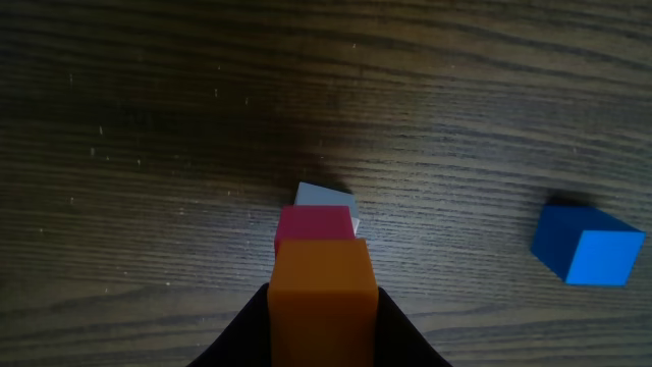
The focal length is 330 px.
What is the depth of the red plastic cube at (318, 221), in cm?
11.4
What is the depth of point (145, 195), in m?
0.154
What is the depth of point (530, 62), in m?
0.136
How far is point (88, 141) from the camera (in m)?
0.145
